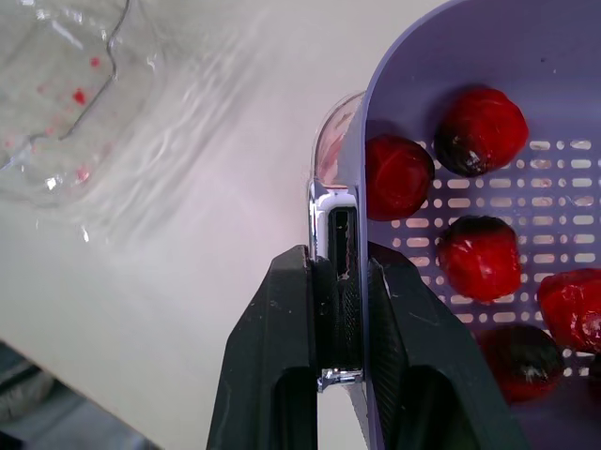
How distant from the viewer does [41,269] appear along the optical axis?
239 mm

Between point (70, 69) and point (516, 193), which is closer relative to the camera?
point (516, 193)

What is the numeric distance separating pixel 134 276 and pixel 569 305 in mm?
229

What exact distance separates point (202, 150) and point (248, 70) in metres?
0.066

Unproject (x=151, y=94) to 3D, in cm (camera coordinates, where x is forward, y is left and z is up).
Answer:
(25.5, 10.3, 9.2)

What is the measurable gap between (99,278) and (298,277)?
211 mm

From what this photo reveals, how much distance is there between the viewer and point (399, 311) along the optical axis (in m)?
0.065

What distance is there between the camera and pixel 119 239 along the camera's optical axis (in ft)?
0.795

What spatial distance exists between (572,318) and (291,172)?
17.1 cm

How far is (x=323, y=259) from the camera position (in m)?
0.080

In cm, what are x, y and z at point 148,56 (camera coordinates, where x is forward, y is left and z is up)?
(25.7, 10.6, 11.9)

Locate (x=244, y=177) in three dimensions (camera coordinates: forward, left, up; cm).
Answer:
(24.7, 3.7, 3.3)

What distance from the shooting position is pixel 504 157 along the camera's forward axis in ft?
0.392

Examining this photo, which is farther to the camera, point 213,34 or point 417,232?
point 213,34

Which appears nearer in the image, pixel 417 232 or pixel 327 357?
pixel 327 357

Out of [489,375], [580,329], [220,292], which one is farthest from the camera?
[220,292]

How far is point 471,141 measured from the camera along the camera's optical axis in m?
0.114

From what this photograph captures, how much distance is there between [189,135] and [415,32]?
201 millimetres

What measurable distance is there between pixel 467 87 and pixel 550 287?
75mm

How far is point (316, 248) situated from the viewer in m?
0.081

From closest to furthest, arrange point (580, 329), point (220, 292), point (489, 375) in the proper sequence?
point (489, 375) → point (580, 329) → point (220, 292)

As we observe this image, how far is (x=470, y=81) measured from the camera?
0.366 feet

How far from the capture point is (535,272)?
13.3 centimetres
